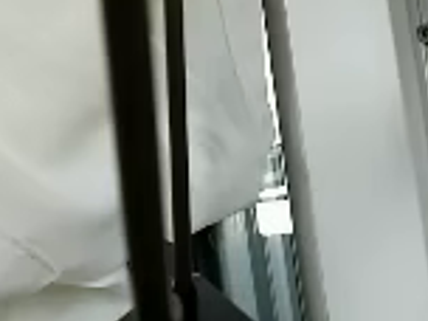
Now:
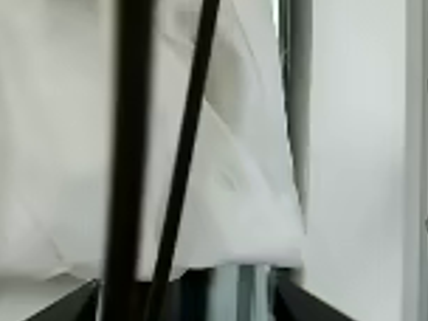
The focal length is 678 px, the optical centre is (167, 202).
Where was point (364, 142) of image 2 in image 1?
[359, 103]
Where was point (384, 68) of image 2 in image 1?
[368, 27]
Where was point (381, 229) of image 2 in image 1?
[392, 187]
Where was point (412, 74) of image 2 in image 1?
[398, 26]
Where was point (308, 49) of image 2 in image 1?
[285, 22]
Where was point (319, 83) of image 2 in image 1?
[303, 53]
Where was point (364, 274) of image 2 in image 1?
[382, 235]
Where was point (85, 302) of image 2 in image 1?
on the gripper
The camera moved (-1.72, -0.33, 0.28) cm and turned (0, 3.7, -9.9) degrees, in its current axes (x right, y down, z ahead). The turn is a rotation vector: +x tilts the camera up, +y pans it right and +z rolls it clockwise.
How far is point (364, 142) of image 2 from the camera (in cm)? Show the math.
Same point in image 1: (359, 103)
Lens distortion: small
Corrected for the turn = (359, 103) rotated by (0, -3.7, 9.9) degrees = (327, 135)
Shift in x = 327 − 364 = -37 px
Pixels from centre = 327 − 167 = 160 px
Depth = (focal length × move right − pixels from centre × move ahead) / shift = (678 × (-1.72) − 160 × 0.28) / (-37) = (-1166.16 − 44.8) / (-37) = -1210.96 / (-37) = 32.7 cm
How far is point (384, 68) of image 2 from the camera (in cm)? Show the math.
Same point in image 1: (368, 27)
Lens distortion: small
Corrected for the turn = (368, 27) rotated by (0, -3.7, 9.9) degrees = (348, 63)
Shift in x = 348 − 384 = -36 px
Pixels from centre = 348 − 167 = 181 px
Depth = (focal length × move right − pixels from centre × move ahead) / shift = (678 × (-1.72) − 181 × 0.28) / (-36) = (-1166.16 − 50.68) / (-36) = -1216.84 / (-36) = 33.8 cm
